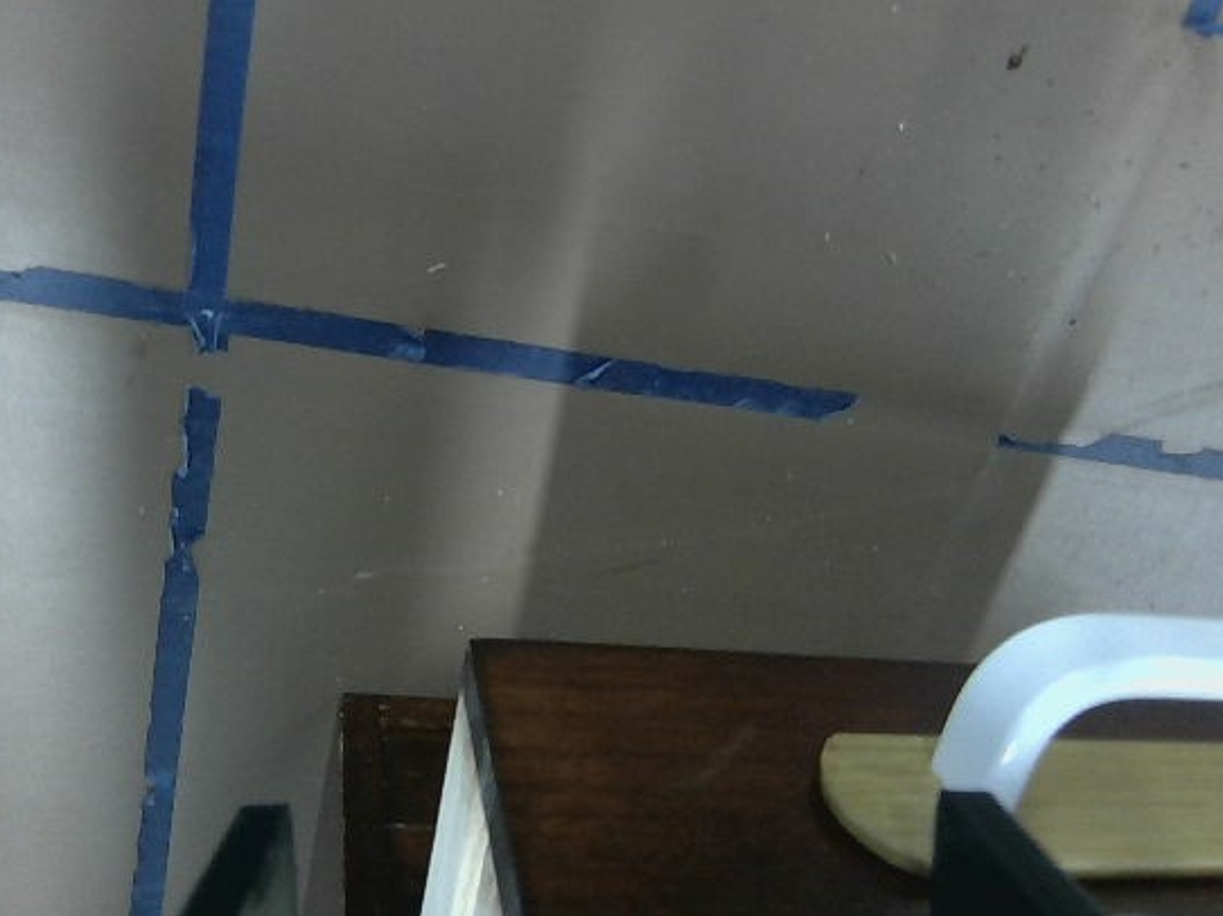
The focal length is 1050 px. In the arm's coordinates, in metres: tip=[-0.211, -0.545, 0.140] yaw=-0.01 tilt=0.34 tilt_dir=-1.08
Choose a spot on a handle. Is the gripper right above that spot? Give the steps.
Handle: at (1070, 664)
Where the gripper would land: (480, 450)
Gap right in the image ≈ 0.086 m
Gap up in the image ≈ 0.009 m (measured in the arm's xy plane; from this camera angle, the point appears below the landing spot)
Image right, in the arm's axes = (cos(yaw), sin(yaw)) = (cos(-0.01), sin(-0.01)) = (1.000, -0.010)
Image up, in the arm's axes = (-sin(yaw), cos(yaw)) = (0.010, 1.000)
Move = gap right * image right + gap up * image up = 0.086 * (1.000, -0.010) + 0.009 * (0.010, 1.000) = (0.086, 0.008) m
New position = tip + move = (-0.211, -0.545) + (0.086, 0.008) = (-0.125, -0.537) m
Length of the move = sqrt(0.086^2 + 0.008^2) = 0.086 m
Lined up (within 0.02 m)? 0.086 >= 0.02, so no
